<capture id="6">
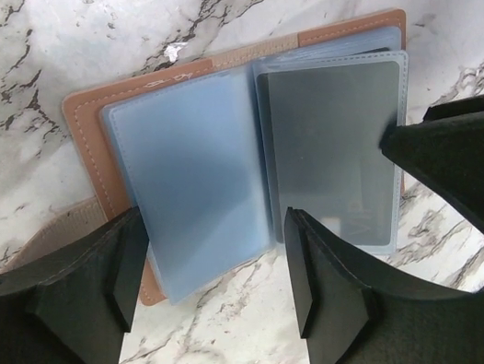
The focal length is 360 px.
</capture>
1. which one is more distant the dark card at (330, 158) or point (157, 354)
Between the dark card at (330, 158) and point (157, 354), the more distant from the lens is point (157, 354).
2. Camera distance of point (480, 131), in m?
Point (480, 131) has a depth from the camera of 0.119 metres.
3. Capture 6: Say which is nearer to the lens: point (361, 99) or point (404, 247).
Comparing how far point (361, 99) and point (404, 247) are from the camera, the nearer is point (361, 99).
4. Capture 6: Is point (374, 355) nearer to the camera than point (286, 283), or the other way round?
When point (286, 283) and point (374, 355) are compared by distance to the camera, the closer is point (374, 355).
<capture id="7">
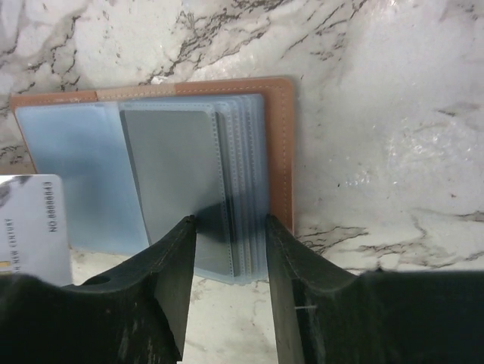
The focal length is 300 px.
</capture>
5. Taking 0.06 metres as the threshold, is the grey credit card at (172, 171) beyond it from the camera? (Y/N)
Y
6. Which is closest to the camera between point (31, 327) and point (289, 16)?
Comparing point (31, 327) with point (289, 16), the nearer to the camera is point (31, 327).
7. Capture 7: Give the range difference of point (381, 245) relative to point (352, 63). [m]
The difference in camera distance, point (381, 245) minus point (352, 63), is 0.028 metres.
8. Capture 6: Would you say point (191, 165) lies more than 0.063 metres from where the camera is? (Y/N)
Y
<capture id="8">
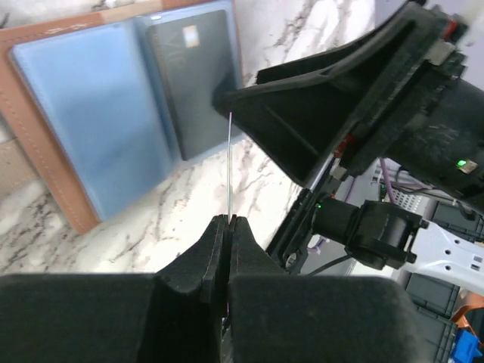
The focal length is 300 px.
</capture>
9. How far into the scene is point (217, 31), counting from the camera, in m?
The image puts point (217, 31) at a depth of 0.185 metres.
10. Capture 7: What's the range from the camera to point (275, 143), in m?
Looking through the camera, point (275, 143) is about 0.139 metres away.
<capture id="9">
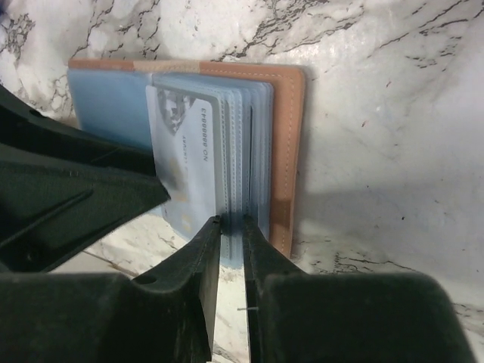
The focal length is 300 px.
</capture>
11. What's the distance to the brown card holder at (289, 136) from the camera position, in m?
The brown card holder at (289, 136) lies at roughly 0.133 metres from the camera.
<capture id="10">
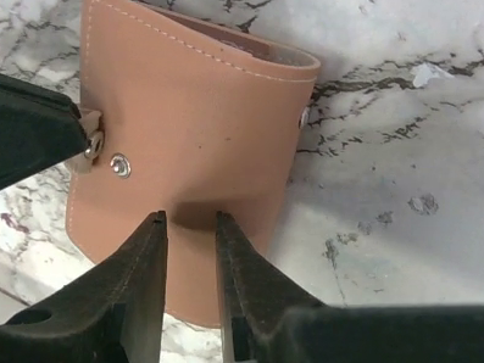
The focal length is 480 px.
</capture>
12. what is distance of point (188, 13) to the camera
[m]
The distance from the camera to point (188, 13) is 0.153 metres.
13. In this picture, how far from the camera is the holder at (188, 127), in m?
Looking through the camera, the holder at (188, 127) is about 0.134 metres away.
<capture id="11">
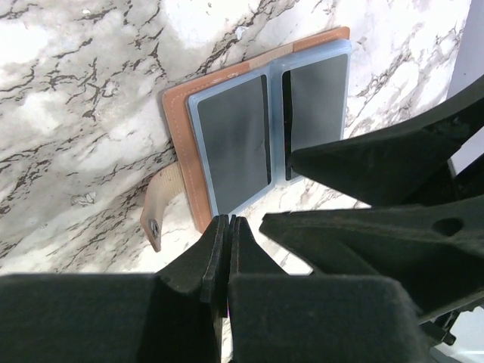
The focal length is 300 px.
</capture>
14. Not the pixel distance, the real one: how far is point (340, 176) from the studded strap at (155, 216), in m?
Going straight from point (340, 176) to the studded strap at (155, 216) covers 0.114 metres.
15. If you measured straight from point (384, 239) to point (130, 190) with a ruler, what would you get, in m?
The segment joining point (384, 239) and point (130, 190) has a length of 0.129 metres.
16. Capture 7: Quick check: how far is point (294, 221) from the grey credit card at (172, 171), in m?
Taking depth into account, point (294, 221) and the grey credit card at (172, 171) are 0.069 metres apart.
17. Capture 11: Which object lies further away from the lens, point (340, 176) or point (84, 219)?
Between point (340, 176) and point (84, 219), the greater distance from the camera belongs to point (340, 176).
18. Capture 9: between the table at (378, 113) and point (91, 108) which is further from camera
Between the table at (378, 113) and point (91, 108), the greater distance from the camera belongs to point (91, 108).
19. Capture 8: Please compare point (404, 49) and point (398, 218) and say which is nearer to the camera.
For point (404, 49) versus point (398, 218), closer to the camera is point (404, 49).
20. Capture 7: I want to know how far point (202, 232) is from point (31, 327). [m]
distance from point (202, 232) to point (31, 327) is roughly 0.116 metres
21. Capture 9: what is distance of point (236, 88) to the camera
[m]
Looking through the camera, point (236, 88) is about 0.121 metres away.
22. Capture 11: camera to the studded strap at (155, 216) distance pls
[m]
Relative to the camera, the studded strap at (155, 216) sits at a depth of 0.152 metres.
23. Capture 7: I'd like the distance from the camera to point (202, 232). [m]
The image puts point (202, 232) at a depth of 0.152 metres.
